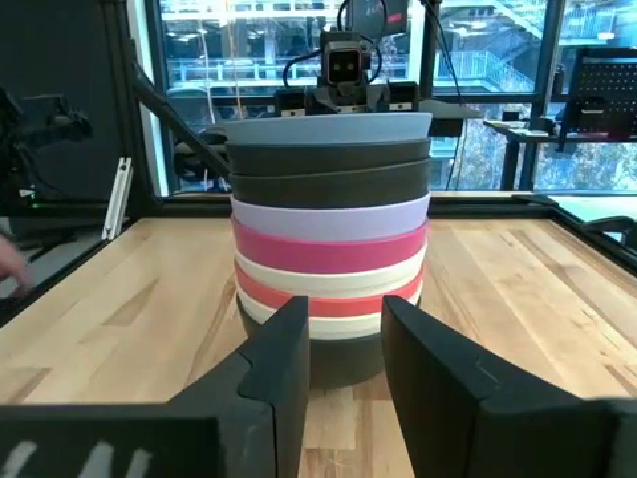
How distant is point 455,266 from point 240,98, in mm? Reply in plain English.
Best guess: 3290 mm.
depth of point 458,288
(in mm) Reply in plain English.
Somewhere near 516 mm.
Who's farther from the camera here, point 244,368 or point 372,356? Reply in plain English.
Probably point 372,356.
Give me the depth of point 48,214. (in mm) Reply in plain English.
It's 793 mm away.
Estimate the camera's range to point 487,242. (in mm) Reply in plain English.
653 mm.
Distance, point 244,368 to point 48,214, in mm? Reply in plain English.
882 mm or so.
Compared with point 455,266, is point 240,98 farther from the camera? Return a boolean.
true
